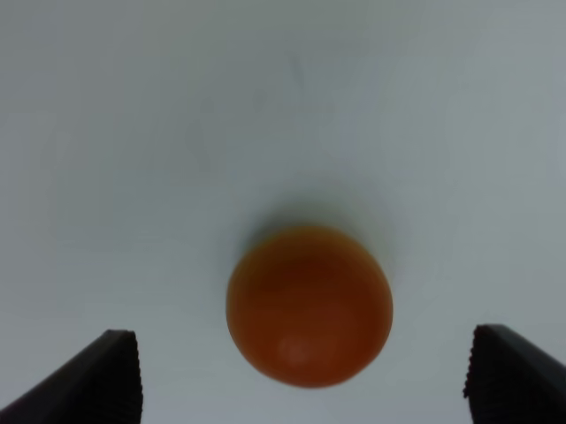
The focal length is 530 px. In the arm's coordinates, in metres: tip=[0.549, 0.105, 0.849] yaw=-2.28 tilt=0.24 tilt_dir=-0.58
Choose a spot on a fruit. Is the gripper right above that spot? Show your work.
Fruit: at (309, 305)
Spot straight below the gripper: (302, 254)
Offset right in the image ~ 0.002 m
Offset up in the image ~ -0.018 m
Image right, in the arm's axes = (cos(yaw), sin(yaw)) = (cos(-2.28), sin(-2.28)) = (-0.651, -0.759)
Image up, in the arm's axes = (-sin(yaw), cos(yaw)) = (0.759, -0.651)
Move = offset right * image right + offset up * image up = 0.002 * (-0.651, -0.759) + (-0.018) * (0.759, -0.651) = (-0.015, 0.010) m
Goal = tip + move = (0.549, 0.105) + (-0.015, 0.010) = (0.534, 0.115) m
Distance to move = sqrt((-0.015)**2 + 0.010**2) = 0.018 m
Lined up (within 0.02 m)? 0.018 < 0.02, so yes
